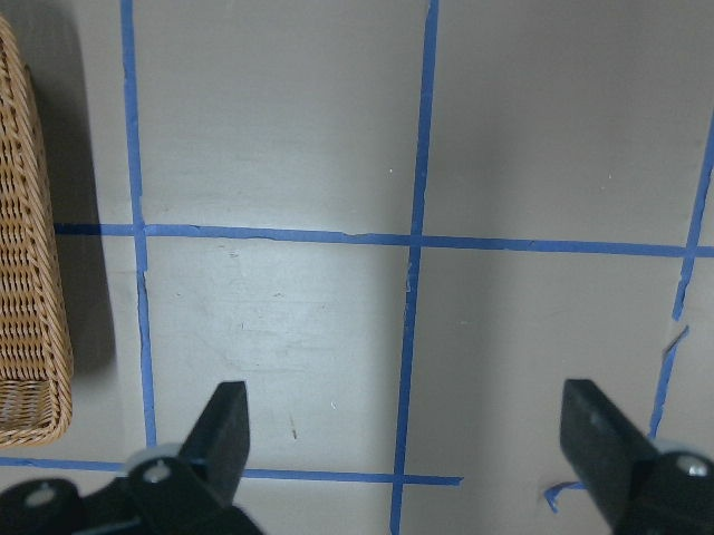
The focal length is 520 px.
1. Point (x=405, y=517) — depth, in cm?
Approximately 50.5 cm.
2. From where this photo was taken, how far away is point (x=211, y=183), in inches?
It's roughly 17.2 in from the lens.
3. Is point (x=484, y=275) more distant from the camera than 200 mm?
yes
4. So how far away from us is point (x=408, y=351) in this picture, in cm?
46.9 cm.
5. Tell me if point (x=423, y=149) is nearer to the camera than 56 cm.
yes
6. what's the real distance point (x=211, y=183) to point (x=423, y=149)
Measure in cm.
Just about 18.1 cm.
